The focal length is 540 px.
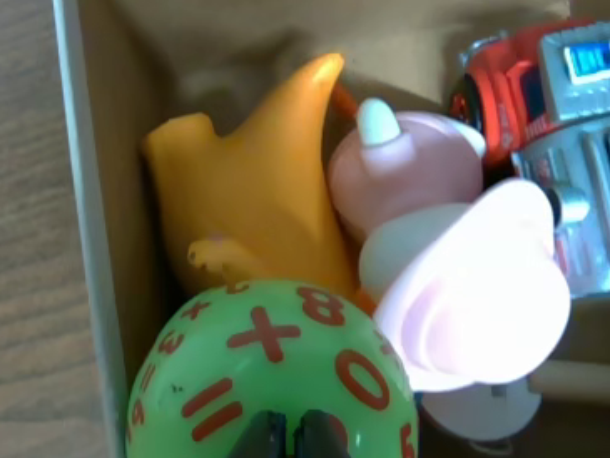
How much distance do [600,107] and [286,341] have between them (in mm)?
125

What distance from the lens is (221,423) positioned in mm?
90

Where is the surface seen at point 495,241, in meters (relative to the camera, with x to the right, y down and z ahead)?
(0.049, 0.003, 0.141)

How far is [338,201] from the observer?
181 millimetres

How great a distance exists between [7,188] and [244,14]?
12.6 centimetres

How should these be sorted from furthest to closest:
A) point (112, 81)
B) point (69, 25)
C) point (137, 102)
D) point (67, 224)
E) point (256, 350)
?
1. point (67, 224)
2. point (137, 102)
3. point (112, 81)
4. point (69, 25)
5. point (256, 350)

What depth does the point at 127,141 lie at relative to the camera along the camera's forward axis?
15.9 centimetres

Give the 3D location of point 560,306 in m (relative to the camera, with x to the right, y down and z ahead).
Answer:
(0.068, 0.021, 0.146)

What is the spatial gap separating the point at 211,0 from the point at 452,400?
164 millimetres

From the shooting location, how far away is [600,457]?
0.20m

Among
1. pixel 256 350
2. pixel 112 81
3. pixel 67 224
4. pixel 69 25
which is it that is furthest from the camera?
pixel 67 224

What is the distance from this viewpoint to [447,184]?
0.17m

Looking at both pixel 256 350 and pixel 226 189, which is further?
pixel 226 189

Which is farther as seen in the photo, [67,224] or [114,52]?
[67,224]

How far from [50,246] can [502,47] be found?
0.19 meters

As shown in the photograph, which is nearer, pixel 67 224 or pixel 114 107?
pixel 114 107

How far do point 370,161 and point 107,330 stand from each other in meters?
0.10

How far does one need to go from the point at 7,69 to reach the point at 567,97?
0.739ft

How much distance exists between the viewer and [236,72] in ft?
0.77

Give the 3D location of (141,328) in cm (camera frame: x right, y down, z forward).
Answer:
(-4.1, 2.5, 13.4)

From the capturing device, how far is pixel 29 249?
0.734 ft

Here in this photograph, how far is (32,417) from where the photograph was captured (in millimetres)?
212

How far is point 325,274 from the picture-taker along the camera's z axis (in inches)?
6.62
